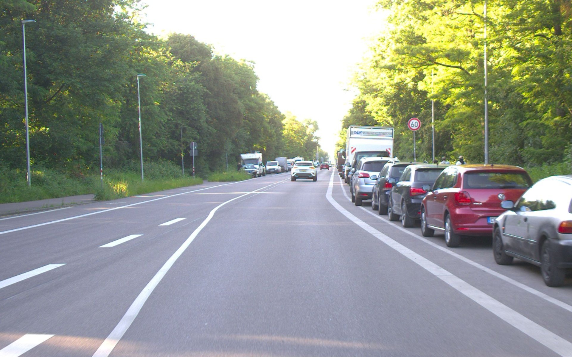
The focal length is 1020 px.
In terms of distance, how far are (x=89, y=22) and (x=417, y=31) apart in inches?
964

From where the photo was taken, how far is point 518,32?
145 feet

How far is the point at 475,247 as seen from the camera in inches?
697

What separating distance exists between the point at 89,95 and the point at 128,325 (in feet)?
195

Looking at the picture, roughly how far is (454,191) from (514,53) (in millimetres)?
28756

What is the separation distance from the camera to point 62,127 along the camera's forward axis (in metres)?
56.9

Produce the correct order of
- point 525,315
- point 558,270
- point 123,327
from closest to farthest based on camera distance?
point 123,327 < point 525,315 < point 558,270

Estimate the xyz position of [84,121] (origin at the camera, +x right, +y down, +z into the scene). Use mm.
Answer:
(-11794, -3157, 60289)

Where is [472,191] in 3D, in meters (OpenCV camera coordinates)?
(3.17, 0.28, 17.20)

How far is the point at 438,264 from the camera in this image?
14.9 meters

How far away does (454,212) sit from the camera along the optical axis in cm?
1785

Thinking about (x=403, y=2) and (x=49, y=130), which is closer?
(x=49, y=130)

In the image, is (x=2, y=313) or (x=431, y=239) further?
(x=431, y=239)

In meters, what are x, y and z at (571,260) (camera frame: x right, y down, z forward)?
(3.32, 0.98, 11.80)

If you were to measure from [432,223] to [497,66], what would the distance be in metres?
27.1

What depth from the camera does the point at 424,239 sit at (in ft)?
63.2

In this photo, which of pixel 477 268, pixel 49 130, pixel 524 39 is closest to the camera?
pixel 477 268

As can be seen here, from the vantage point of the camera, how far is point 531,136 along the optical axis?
150ft

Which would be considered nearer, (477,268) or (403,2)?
(477,268)

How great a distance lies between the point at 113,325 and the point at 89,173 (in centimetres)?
5668

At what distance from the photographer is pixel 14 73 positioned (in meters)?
51.3

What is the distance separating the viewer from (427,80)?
73191 mm

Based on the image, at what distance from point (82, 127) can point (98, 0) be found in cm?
938
